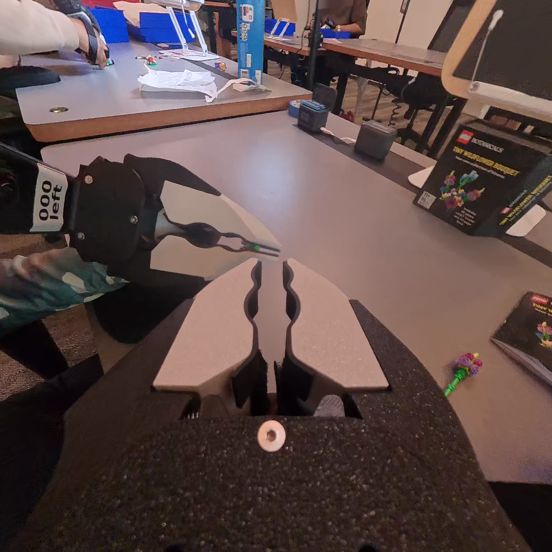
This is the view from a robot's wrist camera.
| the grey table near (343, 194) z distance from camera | 442 mm |
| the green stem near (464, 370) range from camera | 228 mm |
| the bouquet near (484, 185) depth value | 345 mm |
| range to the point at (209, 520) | 39 mm |
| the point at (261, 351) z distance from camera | 236 mm |
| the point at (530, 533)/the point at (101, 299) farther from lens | the point at (101, 299) |
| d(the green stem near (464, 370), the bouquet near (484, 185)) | 285 mm |
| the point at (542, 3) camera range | 316 mm |
